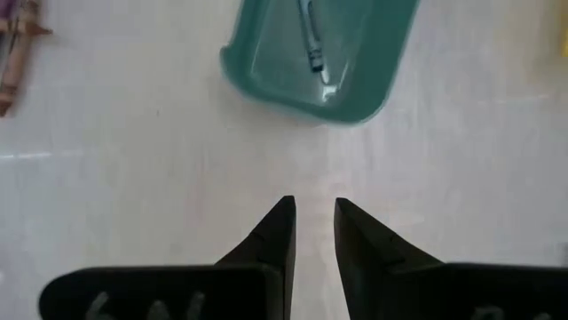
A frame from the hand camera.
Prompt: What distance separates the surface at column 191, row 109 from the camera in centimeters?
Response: 22.5 centimetres.

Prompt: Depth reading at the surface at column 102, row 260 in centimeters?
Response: 23.0 centimetres.

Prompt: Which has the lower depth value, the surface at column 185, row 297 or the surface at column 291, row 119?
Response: The surface at column 185, row 297.

